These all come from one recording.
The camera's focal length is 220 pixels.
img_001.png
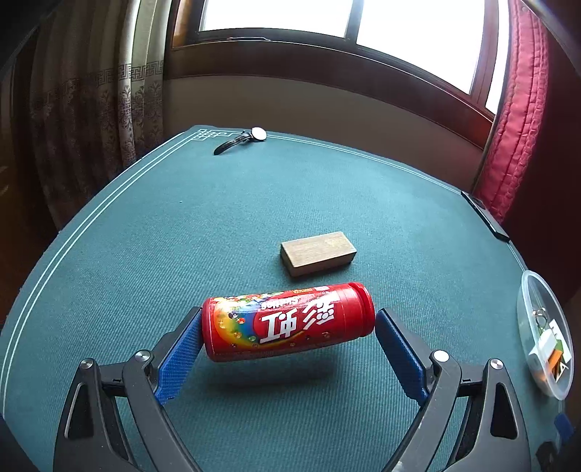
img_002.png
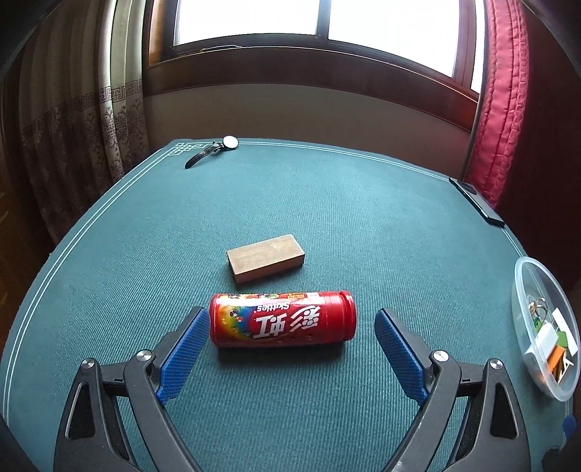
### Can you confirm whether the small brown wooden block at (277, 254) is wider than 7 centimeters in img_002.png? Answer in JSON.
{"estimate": false}

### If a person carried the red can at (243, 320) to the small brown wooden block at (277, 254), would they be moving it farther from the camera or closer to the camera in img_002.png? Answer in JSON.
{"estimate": "farther"}

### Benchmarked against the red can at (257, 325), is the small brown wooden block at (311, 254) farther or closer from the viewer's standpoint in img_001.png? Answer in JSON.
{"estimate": "farther"}

